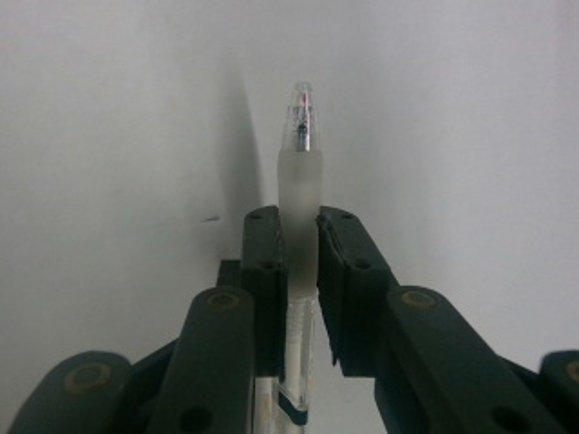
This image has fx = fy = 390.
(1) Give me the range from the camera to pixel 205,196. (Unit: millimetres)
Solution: about 121 mm
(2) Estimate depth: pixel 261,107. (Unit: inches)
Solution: about 4.7 in
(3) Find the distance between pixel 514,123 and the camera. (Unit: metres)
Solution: about 0.153 m
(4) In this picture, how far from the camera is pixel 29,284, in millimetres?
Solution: about 110 mm
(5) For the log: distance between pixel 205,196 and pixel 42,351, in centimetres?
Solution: about 7.0 cm
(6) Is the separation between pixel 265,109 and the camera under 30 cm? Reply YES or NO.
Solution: YES
